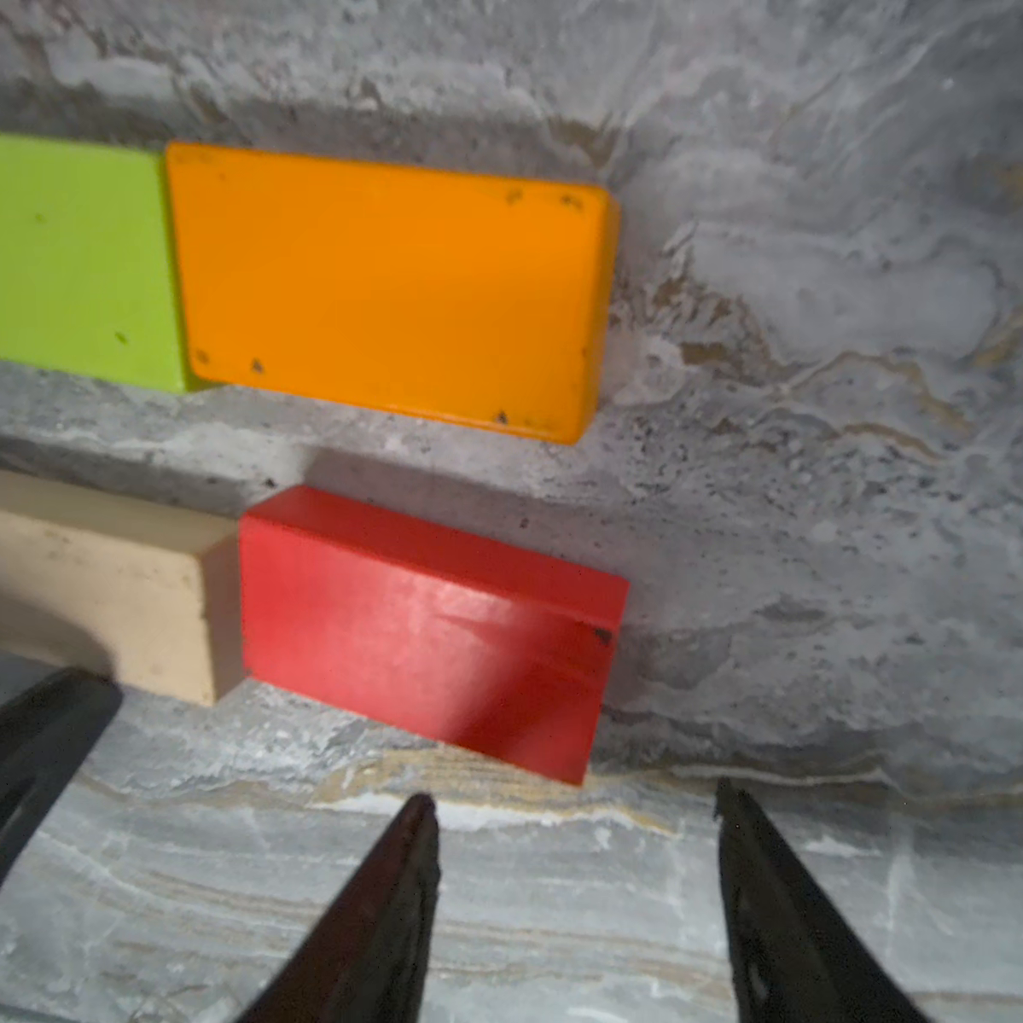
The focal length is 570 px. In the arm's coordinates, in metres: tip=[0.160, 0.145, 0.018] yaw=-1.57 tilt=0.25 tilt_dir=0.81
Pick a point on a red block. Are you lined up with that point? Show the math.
Red block: at (417, 624)
Going straight down, the gripper lands at: (599, 771)
Gap right in the image ≈ -0.025 m
Gap up in the image ≈ 0.034 m
Image right, in the arm's axes = (cos(yaw), sin(yaw)) = (cos(-1.57), sin(-1.57)) = (0.001, -1.000)
Image up, in the arm's axes = (-sin(yaw), cos(yaw)) = (1.000, 0.001)
Move = gap right × image right + gap up × image up = -0.025 × (0.001, -1.000) + 0.034 × (1.000, 0.001) = (0.034, 0.025) m
Goal = tip + move = (0.160, 0.145) + (0.034, 0.025) = (0.194, 0.170) m
Distance to move = √(0.034² + 0.025²) = 0.042 m
Lined up (within 0.02 m)? 0.042 ≥ 0.02, so no
